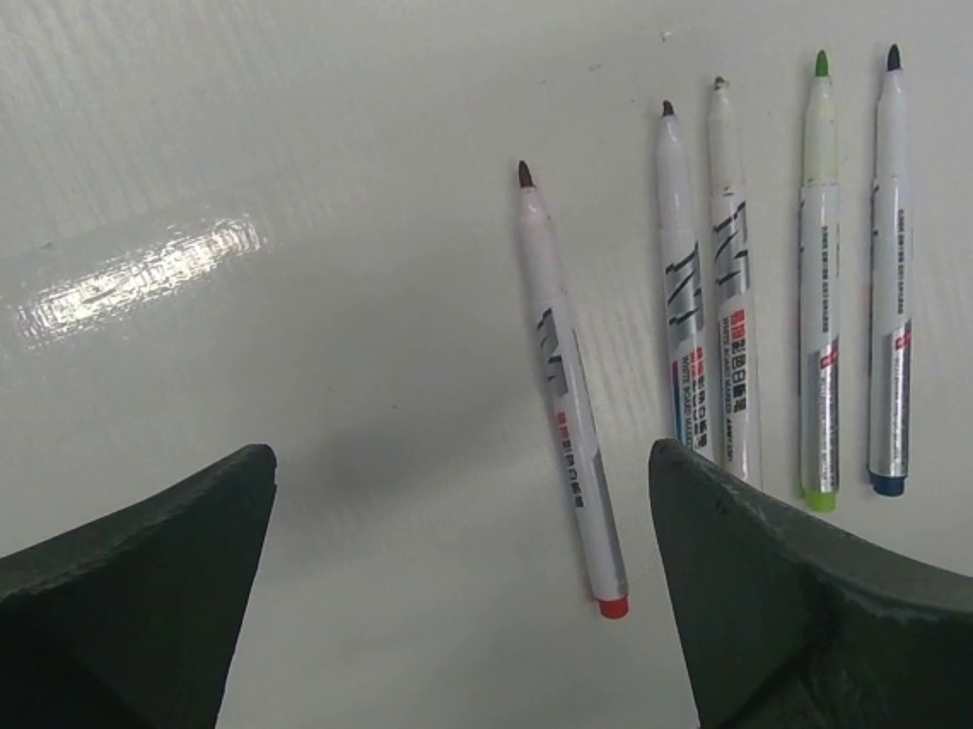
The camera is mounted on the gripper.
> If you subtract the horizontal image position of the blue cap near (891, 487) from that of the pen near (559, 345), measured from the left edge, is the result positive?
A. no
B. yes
A
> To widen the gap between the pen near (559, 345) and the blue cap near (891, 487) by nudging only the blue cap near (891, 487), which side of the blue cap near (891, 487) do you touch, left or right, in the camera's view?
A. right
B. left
B
